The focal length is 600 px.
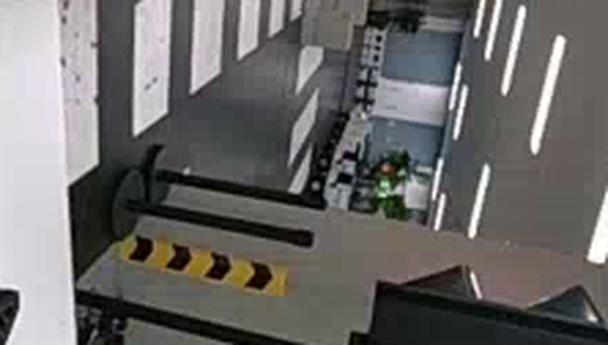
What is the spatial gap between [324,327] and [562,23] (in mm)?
4874

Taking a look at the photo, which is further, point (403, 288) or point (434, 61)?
point (434, 61)

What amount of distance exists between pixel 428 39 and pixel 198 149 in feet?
41.473

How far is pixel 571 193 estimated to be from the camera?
519.8 cm

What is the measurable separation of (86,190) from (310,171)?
7487 millimetres

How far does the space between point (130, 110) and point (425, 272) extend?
1.560 metres

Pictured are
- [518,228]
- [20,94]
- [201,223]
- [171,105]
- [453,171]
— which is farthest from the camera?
[453,171]

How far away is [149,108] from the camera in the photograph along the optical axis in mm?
2806

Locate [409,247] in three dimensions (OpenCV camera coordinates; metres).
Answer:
(0.515, 0.369, 3.096)

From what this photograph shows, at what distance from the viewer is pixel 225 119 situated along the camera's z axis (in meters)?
4.215

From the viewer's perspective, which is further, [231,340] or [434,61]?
[434,61]

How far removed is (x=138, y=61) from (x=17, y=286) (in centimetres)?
207.0

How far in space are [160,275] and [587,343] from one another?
1.785 meters

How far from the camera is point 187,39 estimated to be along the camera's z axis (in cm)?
316.1

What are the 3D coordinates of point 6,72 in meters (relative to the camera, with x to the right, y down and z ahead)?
(-0.300, -0.100, 0.565)

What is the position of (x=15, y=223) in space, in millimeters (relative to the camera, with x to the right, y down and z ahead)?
(-319, 56, 632)

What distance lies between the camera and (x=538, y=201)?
6.153 m

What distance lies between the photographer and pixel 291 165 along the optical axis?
7.633 metres

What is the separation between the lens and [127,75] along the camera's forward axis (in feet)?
8.232

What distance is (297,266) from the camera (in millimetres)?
2804

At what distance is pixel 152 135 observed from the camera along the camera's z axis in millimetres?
2925

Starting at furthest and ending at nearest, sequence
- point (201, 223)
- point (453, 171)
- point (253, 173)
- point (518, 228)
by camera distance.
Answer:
point (453, 171)
point (518, 228)
point (253, 173)
point (201, 223)
